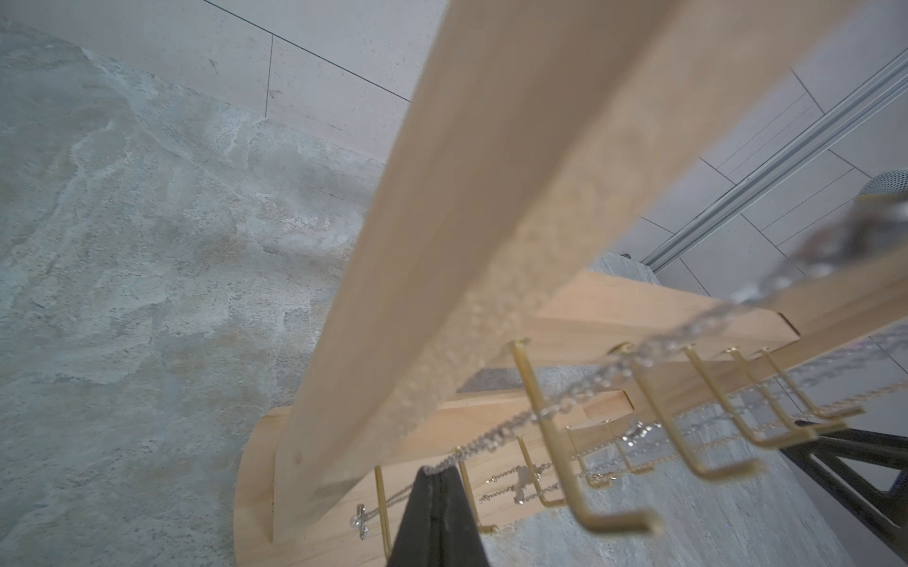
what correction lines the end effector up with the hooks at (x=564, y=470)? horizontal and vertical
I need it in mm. Translate 20 mm right and 40 mm up.
